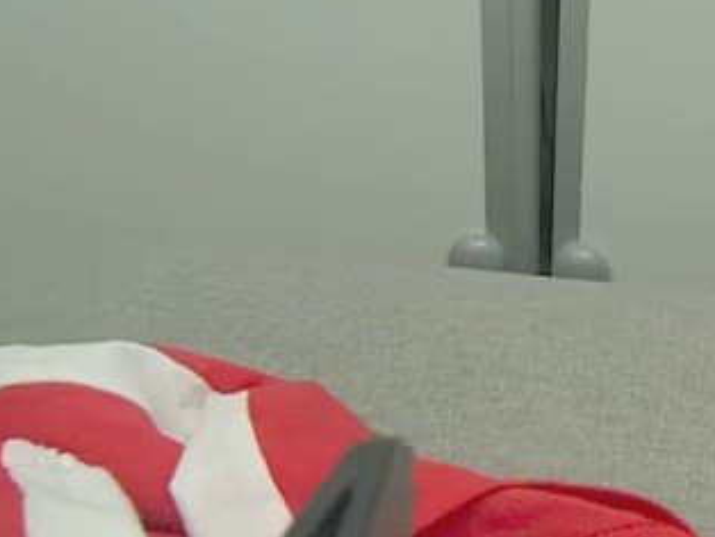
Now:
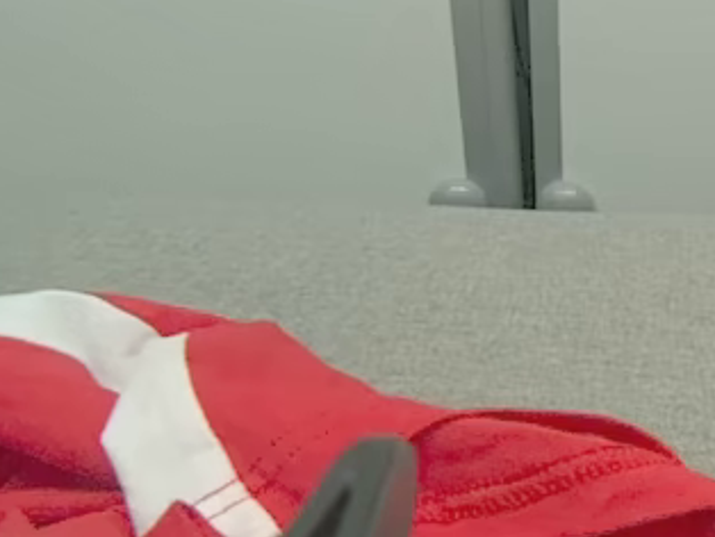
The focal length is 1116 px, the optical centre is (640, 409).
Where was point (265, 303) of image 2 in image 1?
[303, 359]
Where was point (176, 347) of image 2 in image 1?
[239, 404]
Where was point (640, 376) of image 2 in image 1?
[658, 451]
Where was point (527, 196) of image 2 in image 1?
[543, 258]
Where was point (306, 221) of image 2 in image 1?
[342, 280]
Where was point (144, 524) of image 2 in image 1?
out of view
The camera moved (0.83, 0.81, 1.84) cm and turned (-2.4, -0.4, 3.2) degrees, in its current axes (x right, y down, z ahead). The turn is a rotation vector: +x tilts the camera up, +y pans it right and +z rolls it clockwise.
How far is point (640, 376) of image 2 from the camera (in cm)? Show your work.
In image 1: (658, 451)
Lens distortion: small
With the camera's turn undone = (658, 451) rotated by (2.4, 0.4, -3.2) degrees = (667, 403)
Disparity in x = 667 - 640 = 27 px
Pixels from centre = 667 - 640 = 27 px
Depth = (focal length · move right - pixels from centre · move ahead) / disparity = (1116 · 0.83 - 27 · 1.84) / 27 = (926.28 - 49.68) / 27 = 876.6 / 27 = 32.5 cm
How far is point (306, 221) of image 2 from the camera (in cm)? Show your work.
In image 1: (342, 280)
Lens distortion: small
With the camera's turn undone = (342, 280) rotated by (2.4, 0.4, -3.2) degrees = (341, 249)
Disparity in x = 341 - 306 = 35 px
Pixels from centre = 341 - 640 = -299 px
Depth = (focal length · move right - pixels from centre · move ahead) / disparity = (1116 · 0.83 - (-299) · 1.84) / 35 = (926.28 - (-550.16)) / 35 = 1476.44 / 35 = 42.2 cm
